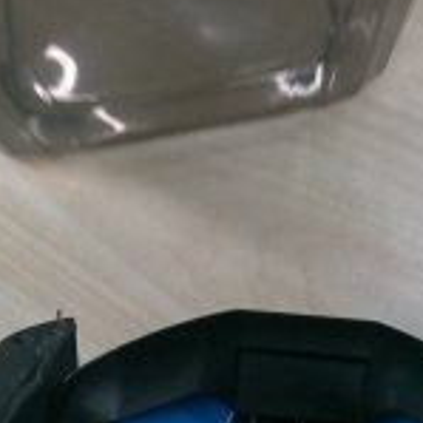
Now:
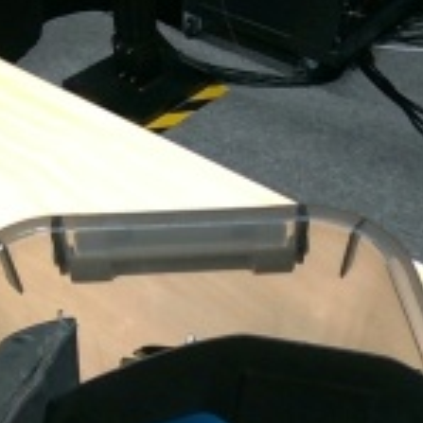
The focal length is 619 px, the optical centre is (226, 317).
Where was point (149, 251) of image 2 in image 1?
out of view
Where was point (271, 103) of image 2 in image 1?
out of view
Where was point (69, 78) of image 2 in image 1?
out of view
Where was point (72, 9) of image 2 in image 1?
out of view
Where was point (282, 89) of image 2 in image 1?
out of view
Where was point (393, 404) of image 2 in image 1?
on the gripper
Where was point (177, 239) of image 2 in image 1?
out of view
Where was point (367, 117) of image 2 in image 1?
out of view
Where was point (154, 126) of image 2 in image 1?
out of view
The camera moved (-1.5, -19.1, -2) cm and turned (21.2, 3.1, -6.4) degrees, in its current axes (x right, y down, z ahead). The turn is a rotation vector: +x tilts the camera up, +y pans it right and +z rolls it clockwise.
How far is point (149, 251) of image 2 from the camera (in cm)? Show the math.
Match in image 1: out of view, so can't triangulate
Estimated depth ~ 24.4 cm
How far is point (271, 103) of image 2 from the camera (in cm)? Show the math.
Match in image 1: out of view, so can't triangulate
Estimated depth ~ 161.9 cm
